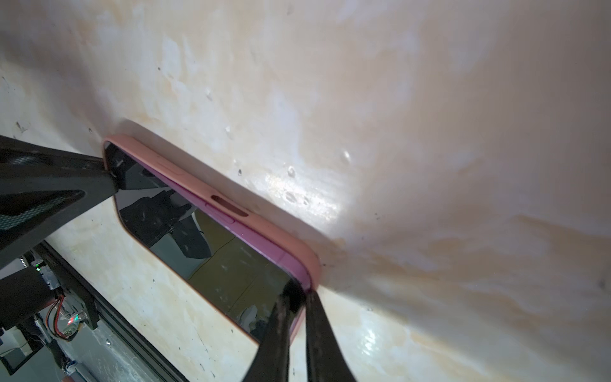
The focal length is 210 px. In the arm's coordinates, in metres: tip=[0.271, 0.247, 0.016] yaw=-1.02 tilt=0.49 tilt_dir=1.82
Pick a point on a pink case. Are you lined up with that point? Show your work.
Pink case: at (272, 242)
Where the gripper would land: (295, 301)
Offset right in the image ≈ -0.013 m
Offset up in the image ≈ 0.022 m
Image right, in the arm's axes = (cos(yaw), sin(yaw)) = (cos(-1.02), sin(-1.02)) = (0.523, -0.852)
Image up, in the arm's axes = (-sin(yaw), cos(yaw)) = (0.852, 0.523)
Move = offset right · image right + offset up · image up = -0.013 · (0.523, -0.852) + 0.022 · (0.852, 0.523) = (0.012, 0.023) m
New position = tip + move = (0.271, 0.247) + (0.012, 0.023) = (0.283, 0.270) m
Length of the move = √(0.012² + 0.023²) = 0.026 m
Lined up (within 0.02 m)? 0.026 ≥ 0.02, so no
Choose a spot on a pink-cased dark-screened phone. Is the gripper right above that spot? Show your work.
Pink-cased dark-screened phone: at (234, 255)
Where the gripper would land: (295, 301)
Offset right in the image ≈ -0.037 m
Offset up in the image ≈ 0.008 m
Image right, in the arm's axes = (cos(yaw), sin(yaw)) = (cos(-1.02), sin(-1.02)) = (0.523, -0.852)
Image up, in the arm's axes = (-sin(yaw), cos(yaw)) = (0.852, 0.523)
Move = offset right · image right + offset up · image up = -0.037 · (0.523, -0.852) + 0.008 · (0.852, 0.523) = (-0.013, 0.036) m
New position = tip + move = (0.271, 0.247) + (-0.013, 0.036) = (0.258, 0.283) m
Length of the move = √((-0.013)² + 0.036²) = 0.038 m
Lined up (within 0.02 m)? 0.038 ≥ 0.02, so no
